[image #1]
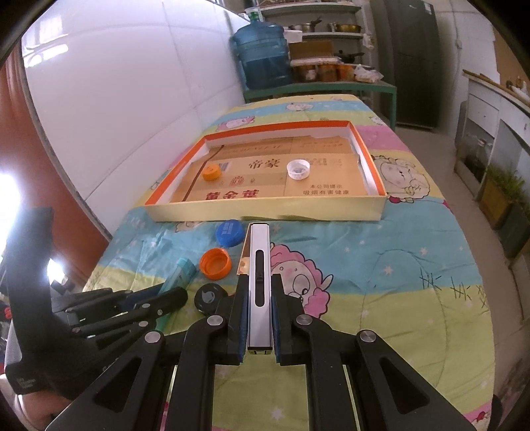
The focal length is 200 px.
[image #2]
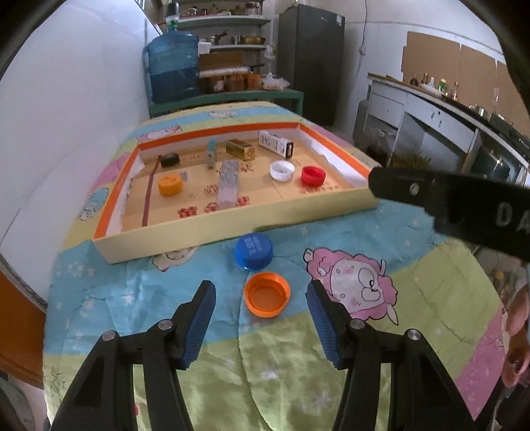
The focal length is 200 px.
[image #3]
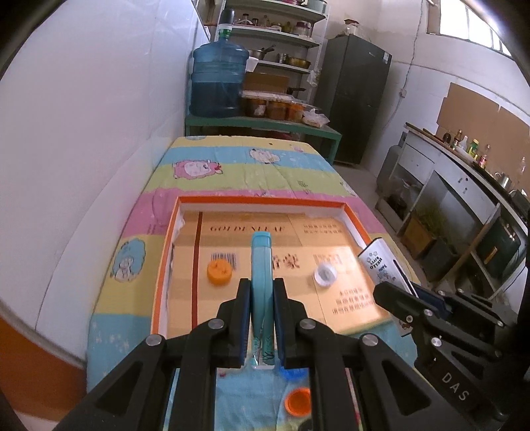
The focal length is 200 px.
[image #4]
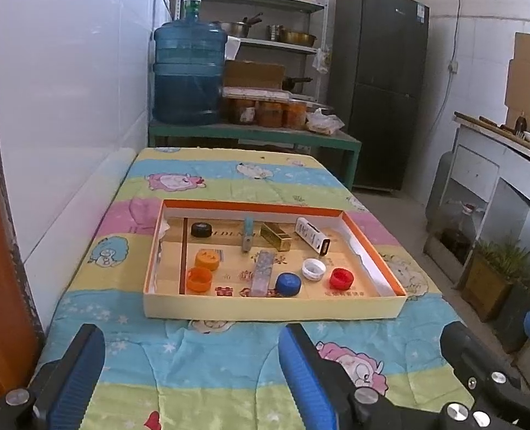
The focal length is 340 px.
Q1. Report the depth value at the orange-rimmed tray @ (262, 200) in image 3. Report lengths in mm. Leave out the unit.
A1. 330

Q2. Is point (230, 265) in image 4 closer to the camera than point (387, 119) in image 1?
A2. yes

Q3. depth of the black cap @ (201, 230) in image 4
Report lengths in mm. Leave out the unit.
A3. 463

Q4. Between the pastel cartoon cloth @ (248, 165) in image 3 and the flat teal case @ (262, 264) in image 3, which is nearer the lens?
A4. flat teal case

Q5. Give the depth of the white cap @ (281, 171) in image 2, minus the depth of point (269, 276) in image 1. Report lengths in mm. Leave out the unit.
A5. 138

